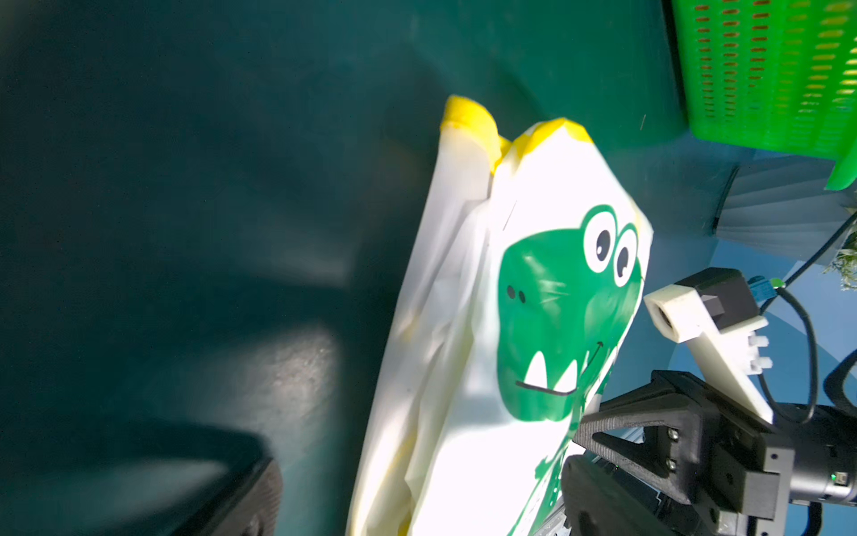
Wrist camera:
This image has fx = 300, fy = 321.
Centering the claw on the basket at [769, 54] means moving it 18 cm right and 11 cm up.
